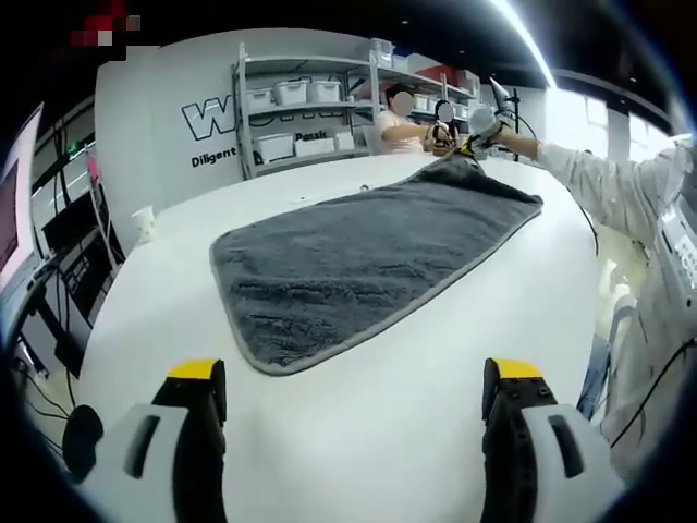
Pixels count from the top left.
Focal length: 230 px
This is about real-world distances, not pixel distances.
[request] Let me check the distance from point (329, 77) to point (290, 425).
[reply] 11.1 feet
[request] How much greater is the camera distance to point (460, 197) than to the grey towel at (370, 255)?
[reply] 0.6 feet
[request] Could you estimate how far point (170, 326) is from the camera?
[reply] 0.6 feet
